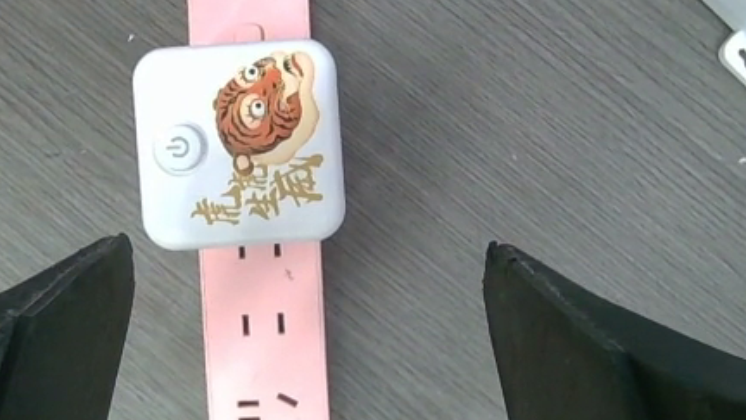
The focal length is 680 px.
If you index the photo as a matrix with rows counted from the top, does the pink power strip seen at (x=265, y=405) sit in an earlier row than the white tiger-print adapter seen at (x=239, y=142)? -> no
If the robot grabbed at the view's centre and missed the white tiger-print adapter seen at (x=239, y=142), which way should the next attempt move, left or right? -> left
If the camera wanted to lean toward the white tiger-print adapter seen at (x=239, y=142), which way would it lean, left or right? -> left
